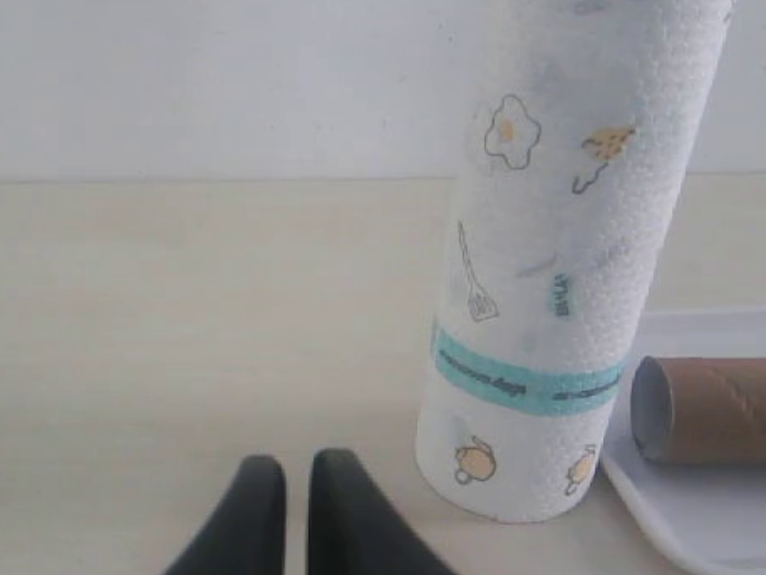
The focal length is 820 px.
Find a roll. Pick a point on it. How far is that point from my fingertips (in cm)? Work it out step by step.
Where the fingertips would meet: pixel (308, 549), depth ≈ 12.0 cm
Roll: pixel (552, 267), depth ≈ 30.0 cm
Forward = object depth − fingertip depth = 30.0 − 12.0 = 18.0 cm
Right of the fingertips ≈ 9.1 cm
Down from the fingertips ≈ -5.5 cm
Straight-line distance = √(forward² + right² + down²) = √(18.0² + 9.1² + (-5.5)²) = 20.9 cm
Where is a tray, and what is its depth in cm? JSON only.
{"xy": [728, 543], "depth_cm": 35.2}
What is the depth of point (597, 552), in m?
0.349
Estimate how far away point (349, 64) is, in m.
0.634
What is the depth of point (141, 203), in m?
0.636
